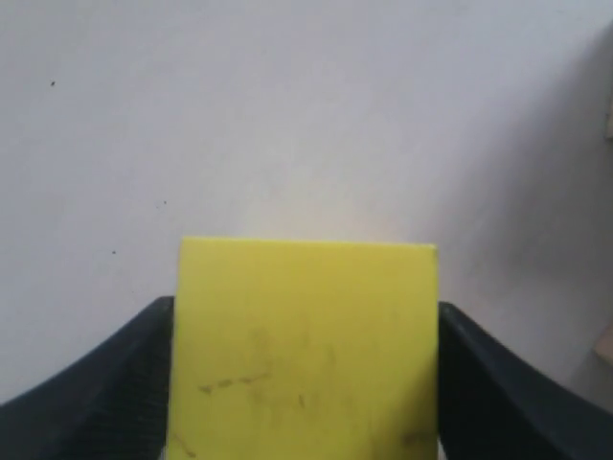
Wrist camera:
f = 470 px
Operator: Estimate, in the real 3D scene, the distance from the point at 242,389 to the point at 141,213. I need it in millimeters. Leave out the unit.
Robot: 99
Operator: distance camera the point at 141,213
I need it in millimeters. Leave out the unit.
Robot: 172
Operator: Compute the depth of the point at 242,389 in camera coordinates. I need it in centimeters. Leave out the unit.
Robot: 9.2
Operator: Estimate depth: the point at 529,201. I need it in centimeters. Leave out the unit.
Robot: 16.1
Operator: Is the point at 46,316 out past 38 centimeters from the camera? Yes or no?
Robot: No.
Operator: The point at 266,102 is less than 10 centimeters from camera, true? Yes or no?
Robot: No.
